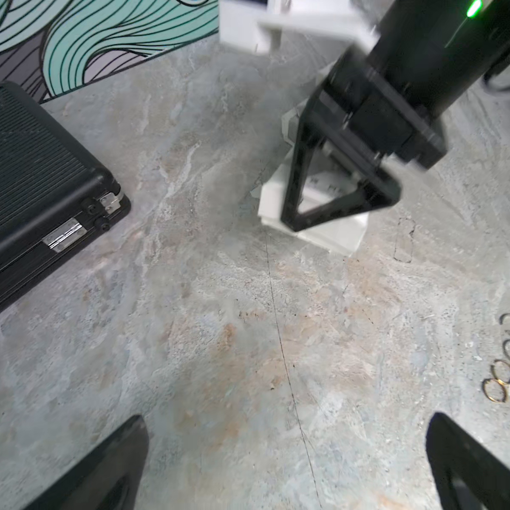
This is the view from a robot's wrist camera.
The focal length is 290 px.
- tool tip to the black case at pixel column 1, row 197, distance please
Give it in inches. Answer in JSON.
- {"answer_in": 13.4}
